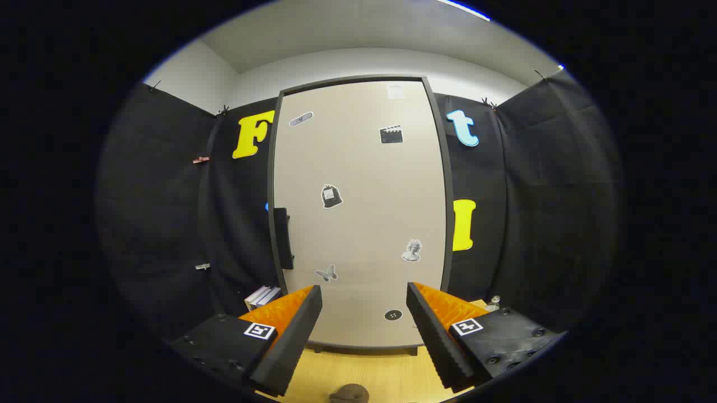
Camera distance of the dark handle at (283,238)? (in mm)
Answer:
approx. 352 millimeters
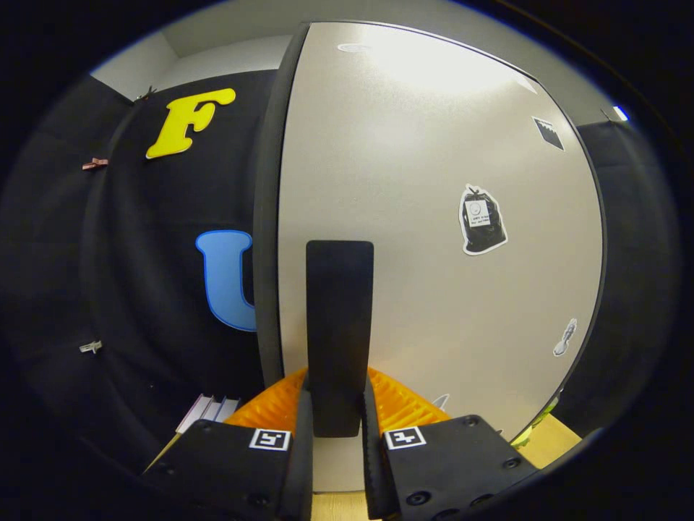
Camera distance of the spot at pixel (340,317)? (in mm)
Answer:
approx. 110 millimeters
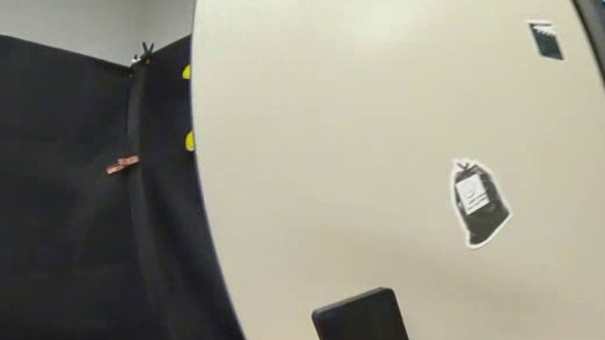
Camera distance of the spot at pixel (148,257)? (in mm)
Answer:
approx. 1047 millimeters
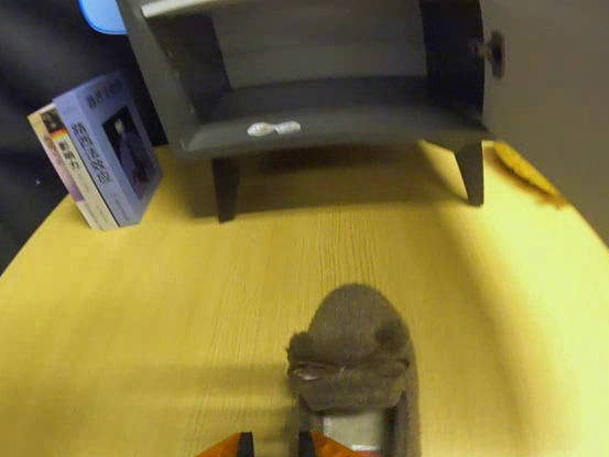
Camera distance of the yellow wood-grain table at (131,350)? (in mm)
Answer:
approx. 305 millimeters
